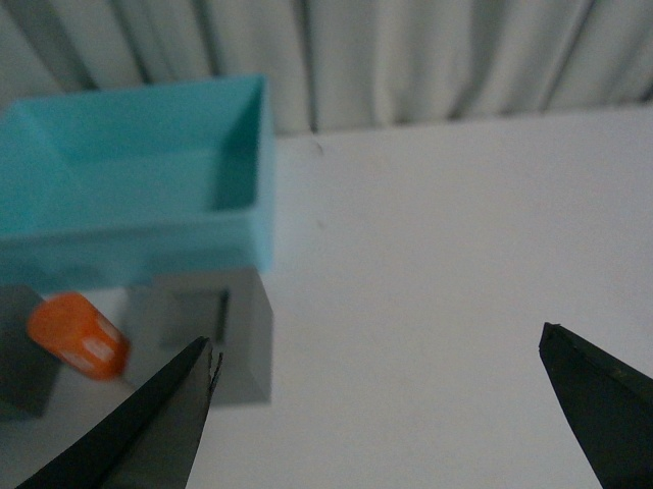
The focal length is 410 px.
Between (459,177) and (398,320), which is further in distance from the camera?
(459,177)

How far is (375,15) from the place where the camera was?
1.472 ft

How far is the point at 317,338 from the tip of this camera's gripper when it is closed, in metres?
0.272

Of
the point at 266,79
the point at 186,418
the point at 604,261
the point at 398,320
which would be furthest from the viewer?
the point at 266,79

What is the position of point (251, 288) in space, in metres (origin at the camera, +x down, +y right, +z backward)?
(0.030, -0.057, -0.308)

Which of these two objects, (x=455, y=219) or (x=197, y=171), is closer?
(x=455, y=219)

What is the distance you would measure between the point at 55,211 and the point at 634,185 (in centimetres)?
70.3

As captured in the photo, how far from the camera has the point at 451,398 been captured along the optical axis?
0.325 meters

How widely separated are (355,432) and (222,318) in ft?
0.441

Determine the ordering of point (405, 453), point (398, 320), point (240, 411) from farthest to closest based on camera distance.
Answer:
point (398, 320), point (240, 411), point (405, 453)

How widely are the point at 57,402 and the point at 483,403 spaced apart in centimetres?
35.4

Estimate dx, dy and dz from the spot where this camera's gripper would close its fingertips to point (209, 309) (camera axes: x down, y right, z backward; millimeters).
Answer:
(23, -97, -207)

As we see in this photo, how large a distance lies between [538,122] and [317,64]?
32.0 centimetres

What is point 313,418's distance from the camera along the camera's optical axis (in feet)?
1.052

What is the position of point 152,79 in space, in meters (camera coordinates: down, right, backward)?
(-0.214, -0.221, -0.510)

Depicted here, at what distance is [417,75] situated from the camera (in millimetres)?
529

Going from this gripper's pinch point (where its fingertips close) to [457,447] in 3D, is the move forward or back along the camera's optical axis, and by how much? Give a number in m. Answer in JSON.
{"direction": "forward", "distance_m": 0.200}

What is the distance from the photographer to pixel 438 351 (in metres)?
0.352

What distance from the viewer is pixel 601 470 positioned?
0.082 metres

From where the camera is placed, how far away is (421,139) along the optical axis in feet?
1.828

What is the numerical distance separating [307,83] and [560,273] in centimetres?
37.5

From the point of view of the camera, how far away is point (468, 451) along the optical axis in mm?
298

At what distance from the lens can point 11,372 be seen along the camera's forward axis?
314 mm

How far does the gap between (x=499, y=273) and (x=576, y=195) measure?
0.162 meters

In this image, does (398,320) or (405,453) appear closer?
(405,453)

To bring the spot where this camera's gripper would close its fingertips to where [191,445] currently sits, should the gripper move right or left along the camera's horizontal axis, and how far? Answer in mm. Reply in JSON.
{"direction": "left", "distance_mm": 37}

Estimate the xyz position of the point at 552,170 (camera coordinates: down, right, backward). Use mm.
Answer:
(-98, 279, -499)
